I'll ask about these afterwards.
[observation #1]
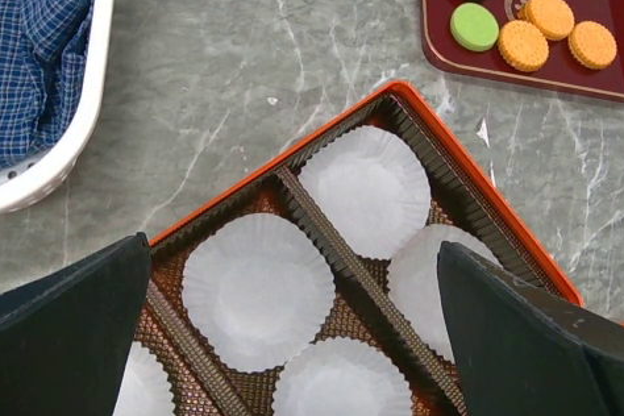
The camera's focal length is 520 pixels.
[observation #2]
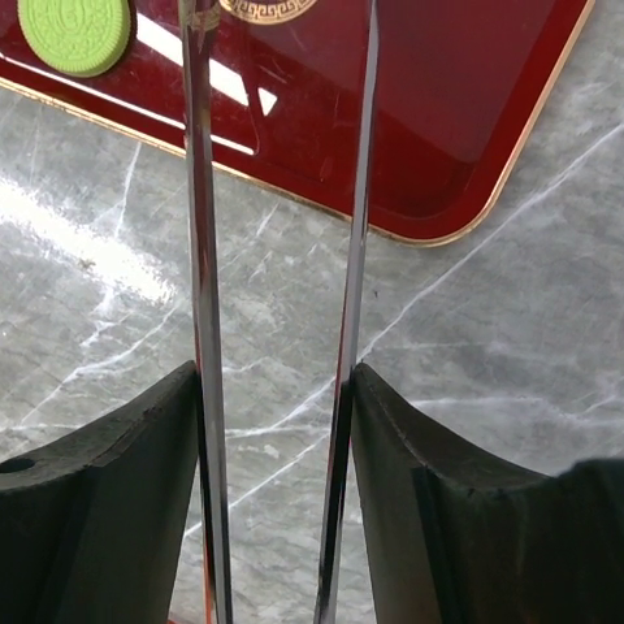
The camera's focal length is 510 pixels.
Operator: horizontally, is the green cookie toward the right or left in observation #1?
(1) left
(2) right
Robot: (2)
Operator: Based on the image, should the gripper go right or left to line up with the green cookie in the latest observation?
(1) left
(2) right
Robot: (1)
